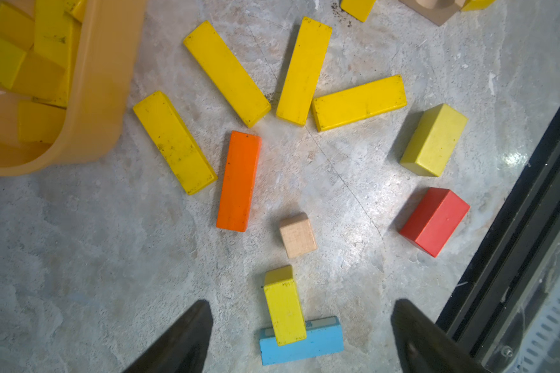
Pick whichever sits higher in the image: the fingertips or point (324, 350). the fingertips
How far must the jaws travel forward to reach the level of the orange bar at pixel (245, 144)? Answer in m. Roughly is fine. 0.13 m
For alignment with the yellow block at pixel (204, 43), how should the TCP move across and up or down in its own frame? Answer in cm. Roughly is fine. left: 9 cm and up: 11 cm
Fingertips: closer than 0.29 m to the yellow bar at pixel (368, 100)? yes
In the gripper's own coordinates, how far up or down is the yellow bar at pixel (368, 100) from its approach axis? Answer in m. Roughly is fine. up: 0.06 m
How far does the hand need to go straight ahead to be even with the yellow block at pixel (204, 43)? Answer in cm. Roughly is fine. 17 cm
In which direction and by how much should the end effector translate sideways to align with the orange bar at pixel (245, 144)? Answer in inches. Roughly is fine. left: 2 in
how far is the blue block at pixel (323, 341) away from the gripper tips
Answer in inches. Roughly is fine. 6 in
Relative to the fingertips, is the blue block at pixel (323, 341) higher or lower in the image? lower
